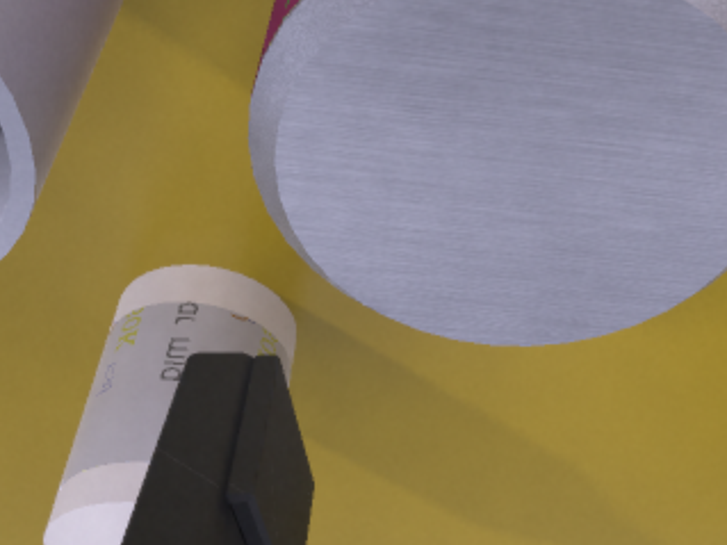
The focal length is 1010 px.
Input: how far away is the can located at [523, 51] from the camera in this shot
[cm] Round it.
Output: 12 centimeters.
Input: What depth does the camera see the point at [693, 429] at? [cm] Round it.
Output: 35 centimeters.
Input: Q: distance between the point at [693, 429] and the can located at [523, 51]? [cm] Round it.
Output: 27 centimeters.
Input: Is the point at [566, 156] more in the foreground than the point at [586, 454]? (Y/N)
Output: Y.
Input: Which is nearer to the camera, would you say: the point at [103, 411] or the point at [655, 350]?
Output: The point at [103, 411].
Input: Is the point at [311, 85] more than 30 centimeters from where the picture was taken? (Y/N)
Output: N.
Input: Find the distance between the point at [636, 23] and the point at [103, 411]. [cm] Round it.
Output: 21 centimeters.
Input: Estimate depth: the point at [636, 23]. [cm] Round it.
Output: 11 centimeters.
